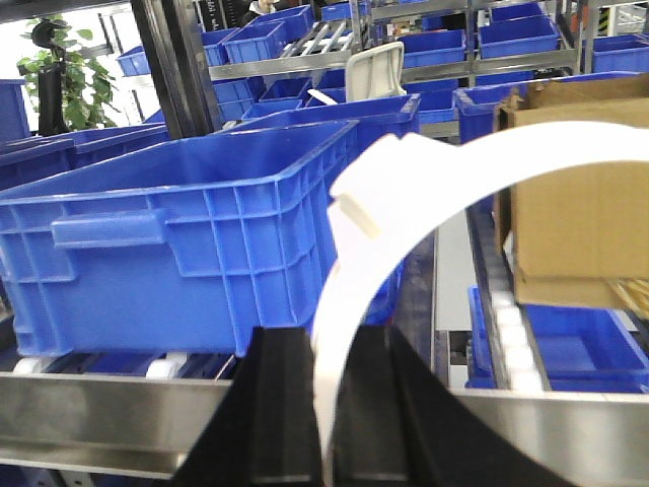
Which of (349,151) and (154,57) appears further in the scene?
(154,57)

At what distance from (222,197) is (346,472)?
363 millimetres

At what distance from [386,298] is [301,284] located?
15.9 cm

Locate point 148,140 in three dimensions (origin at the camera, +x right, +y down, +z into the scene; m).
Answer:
(-0.381, -0.195, 1.106)

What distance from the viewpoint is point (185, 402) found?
1.314 ft

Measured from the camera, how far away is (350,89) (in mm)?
2469

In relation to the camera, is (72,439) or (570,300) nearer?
(72,439)

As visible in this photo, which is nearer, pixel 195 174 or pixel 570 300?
pixel 570 300

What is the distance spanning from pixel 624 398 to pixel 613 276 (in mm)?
170

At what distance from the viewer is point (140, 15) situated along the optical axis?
1234mm

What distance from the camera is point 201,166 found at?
862mm

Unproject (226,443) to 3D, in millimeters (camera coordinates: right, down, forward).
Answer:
(-15, 33, 79)

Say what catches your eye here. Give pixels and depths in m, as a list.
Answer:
- blue bin [203,233]: 0.438 m
- PVC pipe [488,162]: 0.103 m
- cardboard box [578,224]: 0.469 m

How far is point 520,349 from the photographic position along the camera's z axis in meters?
0.44

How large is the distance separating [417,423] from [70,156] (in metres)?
1.00

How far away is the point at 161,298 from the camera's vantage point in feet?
1.54

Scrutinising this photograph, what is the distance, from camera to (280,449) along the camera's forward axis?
0.257 ft

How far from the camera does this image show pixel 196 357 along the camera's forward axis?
489mm
